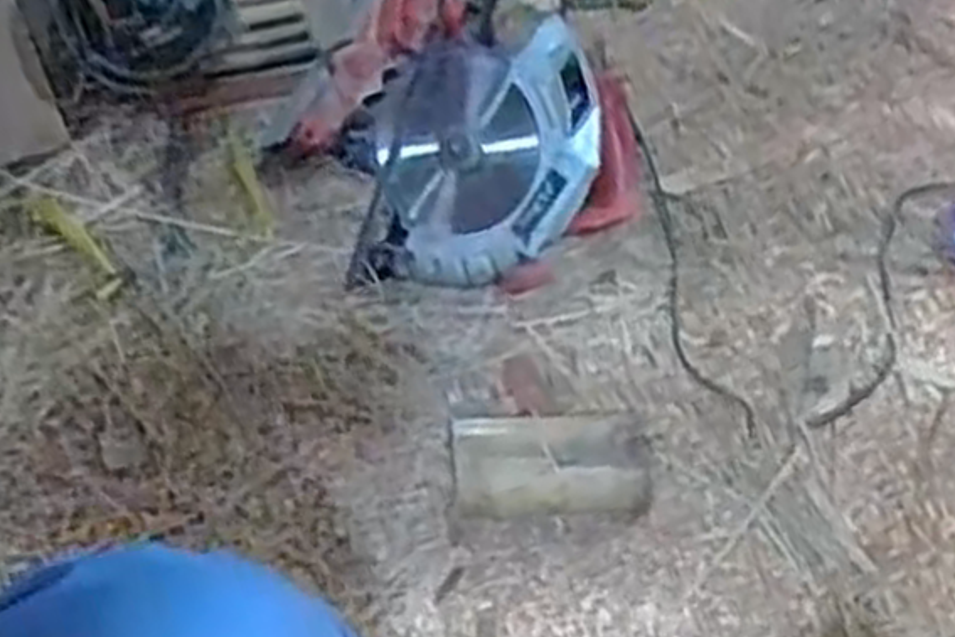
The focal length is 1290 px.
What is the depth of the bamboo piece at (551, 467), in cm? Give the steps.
Opposite edges: (451, 467), (653, 467)
Physical size ≈ 16.5 cm
Size in the image = 653 - 451 = 202 px
Depth = focal length × physical size / size in the image = 1290 × 16.5 / 202 = 105.4 cm
